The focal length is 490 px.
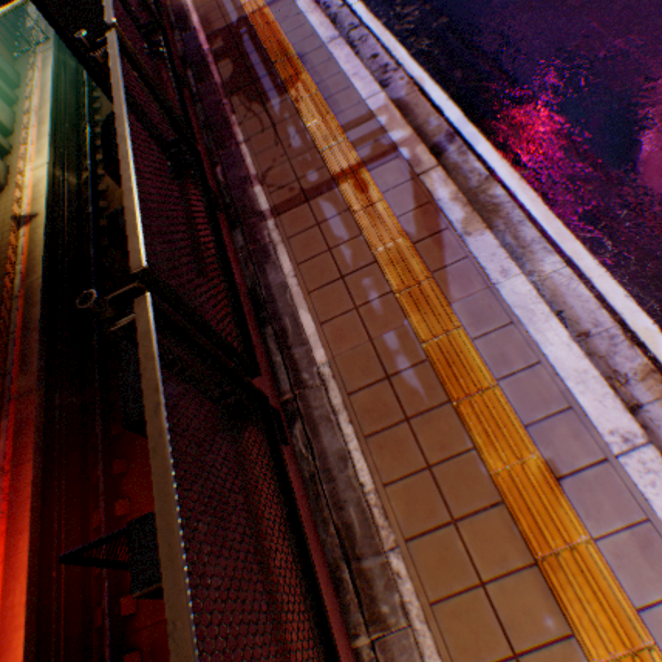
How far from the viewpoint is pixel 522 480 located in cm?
333

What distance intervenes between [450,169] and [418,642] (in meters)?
3.81

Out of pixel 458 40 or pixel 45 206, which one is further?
pixel 45 206

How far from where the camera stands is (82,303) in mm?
1824

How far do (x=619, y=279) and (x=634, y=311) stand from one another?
0.28m

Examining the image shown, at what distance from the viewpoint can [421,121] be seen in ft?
17.0

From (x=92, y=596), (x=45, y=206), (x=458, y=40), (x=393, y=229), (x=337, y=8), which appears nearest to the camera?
(x=393, y=229)

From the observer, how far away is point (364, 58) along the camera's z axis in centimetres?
595

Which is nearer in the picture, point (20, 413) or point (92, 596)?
point (92, 596)

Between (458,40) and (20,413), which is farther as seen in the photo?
(20,413)

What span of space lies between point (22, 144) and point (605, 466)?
23.4 metres

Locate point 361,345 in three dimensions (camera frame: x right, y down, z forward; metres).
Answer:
(0.23, 0.09, 4.03)

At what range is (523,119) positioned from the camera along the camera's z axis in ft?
15.8

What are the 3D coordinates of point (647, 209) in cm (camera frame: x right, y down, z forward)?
(253, -100, 408)

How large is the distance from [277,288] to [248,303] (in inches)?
13.2

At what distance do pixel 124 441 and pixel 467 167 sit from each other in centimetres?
1149

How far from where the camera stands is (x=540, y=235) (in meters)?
4.23

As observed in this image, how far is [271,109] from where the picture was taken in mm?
5728

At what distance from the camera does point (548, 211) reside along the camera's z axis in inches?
170

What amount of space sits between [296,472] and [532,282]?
236 cm

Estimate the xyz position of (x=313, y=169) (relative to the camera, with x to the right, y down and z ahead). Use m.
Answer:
(-0.19, -1.72, 5.06)

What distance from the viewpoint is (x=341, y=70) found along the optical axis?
18.6 ft

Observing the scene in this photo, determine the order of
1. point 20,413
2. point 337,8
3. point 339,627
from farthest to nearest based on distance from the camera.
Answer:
point 20,413, point 337,8, point 339,627
